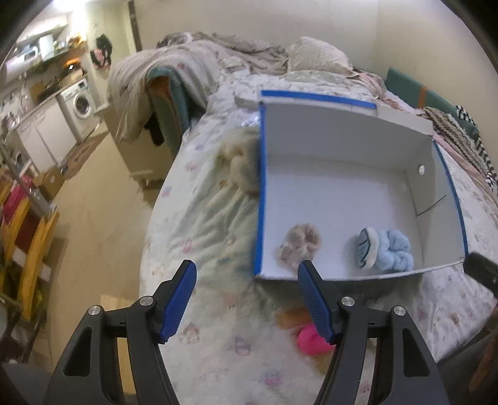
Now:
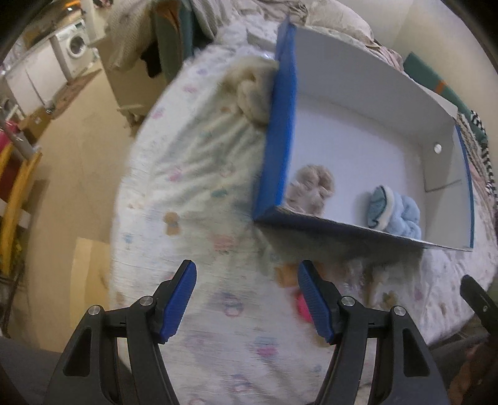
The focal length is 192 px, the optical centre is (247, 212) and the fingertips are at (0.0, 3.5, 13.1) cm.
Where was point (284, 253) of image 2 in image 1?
[283, 302]
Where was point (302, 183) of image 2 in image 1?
[291, 243]
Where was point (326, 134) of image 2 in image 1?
[310, 192]
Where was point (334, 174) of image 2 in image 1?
[319, 228]
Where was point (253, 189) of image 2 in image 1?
[251, 254]
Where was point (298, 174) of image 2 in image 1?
[287, 235]
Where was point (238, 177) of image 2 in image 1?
[238, 245]
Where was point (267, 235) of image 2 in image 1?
[267, 289]
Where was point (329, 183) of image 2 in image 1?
[315, 238]
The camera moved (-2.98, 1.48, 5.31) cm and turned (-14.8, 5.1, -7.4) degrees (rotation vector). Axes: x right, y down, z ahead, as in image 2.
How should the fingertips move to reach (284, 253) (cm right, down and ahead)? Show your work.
Same point in image 1: (283, 302)
Lens distortion: small
Corrected for the turn = (283, 302) rotated by (14.8, -5.1, 7.4) degrees = (256, 249)
Disparity in x = 256 - 284 = -28 px
Pixels from centre = 256 - 247 = 9 px
Depth = (focal length * move right - pixels from centre * move ahead) / disparity = (192 * (-2.98) - 9 * 5.31) / (-28) = (-572.16 - 47.79) / (-28) = -619.95 / (-28) = 22.1 cm
Right of the camera ≈ 4.5 cm
Down from the camera ≈ 4.9 cm
From the fingertips = (right, down, depth) - fingertips = (4.5, 4.9, 22.1) - (0.0, 3.5, 13.1) = (4.5, 1.4, 9.0) cm
Between the fingers? no
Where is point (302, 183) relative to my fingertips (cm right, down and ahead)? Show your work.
Same point in image 1: (291, 243)
Lens distortion: small
Corrected for the turn = (291, 243) rotated by (14.8, -5.1, 7.4) degrees = (272, 197)
Disparity in x = 272 - 302 = -30 px
Pixels from centre = 272 - 247 = 25 px
Depth = (focal length * move right - pixels from centre * move ahead) / disparity = (192 * (-2.98) - 25 * 5.31) / (-30) = (-572.16 - 132.75) / (-30) = -704.91 / (-30) = 23.5 cm
Right of the camera ≈ 7.0 cm
Down from the camera ≈ -3.6 cm
From the fingertips = (right, down, depth) - fingertips = (7.0, -3.6, 23.5) - (0.0, 3.5, 13.1) = (7.0, -7.1, 10.4) cm
Between the fingers? no
